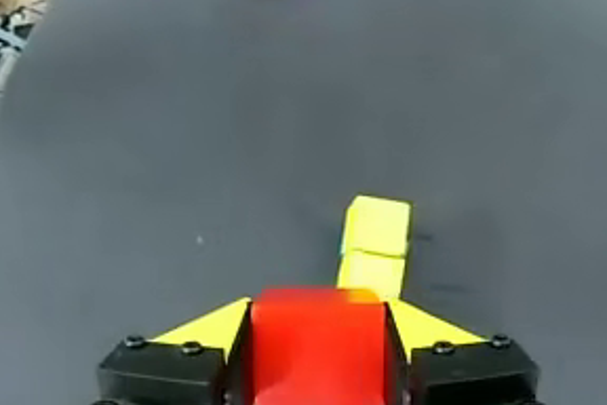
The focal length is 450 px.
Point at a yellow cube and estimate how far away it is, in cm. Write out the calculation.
Pixel: (374, 222)
Endpoints: (344, 224), (407, 231)
Apparent span = sqrt((407 - 344)**2 + (231 - 224)**2) = 63 px
Physical span ~ 3.5 cm
Depth = focal length * physical span / apparent span = 450 * 3.5 / 63 = 25.0 cm
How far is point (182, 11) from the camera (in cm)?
37.9
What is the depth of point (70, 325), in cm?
26.8
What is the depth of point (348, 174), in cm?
34.4
